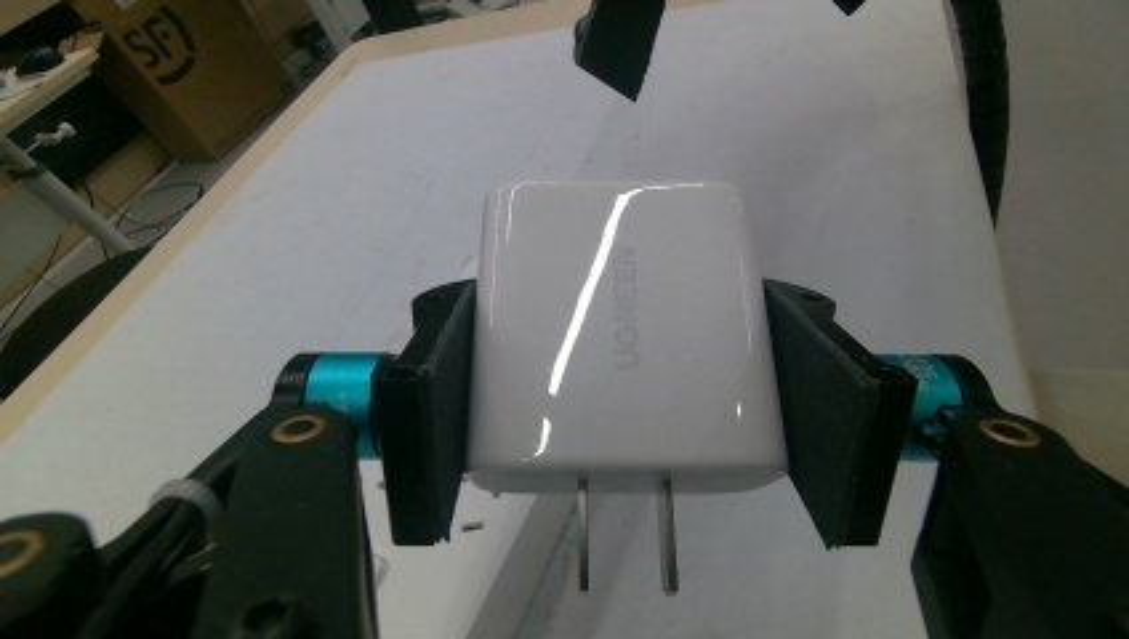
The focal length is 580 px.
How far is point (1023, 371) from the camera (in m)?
0.198
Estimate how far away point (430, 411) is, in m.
0.063
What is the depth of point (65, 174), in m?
2.021
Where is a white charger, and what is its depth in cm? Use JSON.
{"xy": [624, 406], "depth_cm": 7.3}
